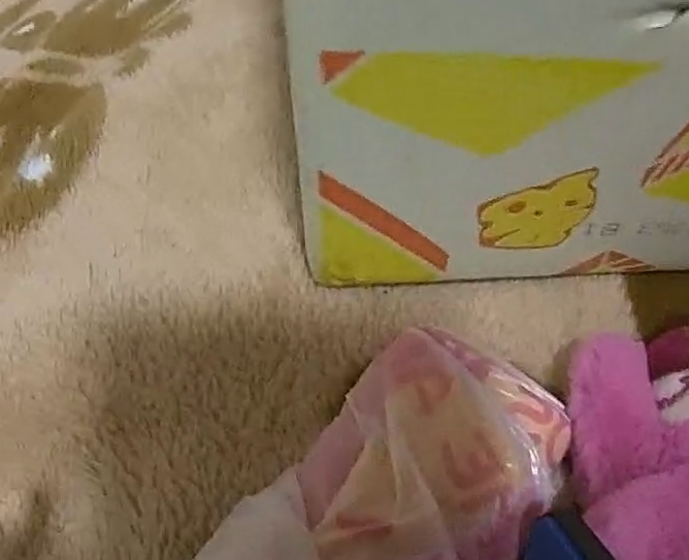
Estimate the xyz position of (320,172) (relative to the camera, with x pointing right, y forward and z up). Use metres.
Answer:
(-0.004, 0.123, 0.021)

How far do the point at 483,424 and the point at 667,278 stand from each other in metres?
0.08

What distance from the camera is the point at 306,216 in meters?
0.14

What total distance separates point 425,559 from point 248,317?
76 millimetres

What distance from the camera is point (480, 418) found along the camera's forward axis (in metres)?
0.12

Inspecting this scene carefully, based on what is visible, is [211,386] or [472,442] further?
[211,386]

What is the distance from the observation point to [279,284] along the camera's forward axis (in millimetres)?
159

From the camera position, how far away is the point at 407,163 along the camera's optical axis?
122 millimetres

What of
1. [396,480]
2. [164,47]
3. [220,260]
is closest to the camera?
[396,480]

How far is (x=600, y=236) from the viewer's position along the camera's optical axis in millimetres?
146

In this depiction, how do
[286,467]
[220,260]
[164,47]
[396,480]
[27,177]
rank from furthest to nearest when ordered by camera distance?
[164,47] → [27,177] → [220,260] → [286,467] → [396,480]

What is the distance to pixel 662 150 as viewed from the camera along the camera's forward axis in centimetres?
12.1

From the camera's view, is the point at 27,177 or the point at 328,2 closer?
the point at 328,2

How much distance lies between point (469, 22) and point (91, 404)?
4.71 inches

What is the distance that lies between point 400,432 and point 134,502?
64mm

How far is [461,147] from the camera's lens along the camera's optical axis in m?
0.12

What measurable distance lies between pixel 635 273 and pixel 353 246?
0.08 meters

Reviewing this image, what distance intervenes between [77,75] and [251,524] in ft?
0.64

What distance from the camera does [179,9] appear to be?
244 millimetres

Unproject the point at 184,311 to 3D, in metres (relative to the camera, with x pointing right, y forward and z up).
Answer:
(-0.040, 0.156, -0.008)

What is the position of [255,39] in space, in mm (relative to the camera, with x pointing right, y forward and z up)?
(-30, 218, 87)

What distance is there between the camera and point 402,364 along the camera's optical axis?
0.423ft

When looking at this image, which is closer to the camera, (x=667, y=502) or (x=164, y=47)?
(x=667, y=502)
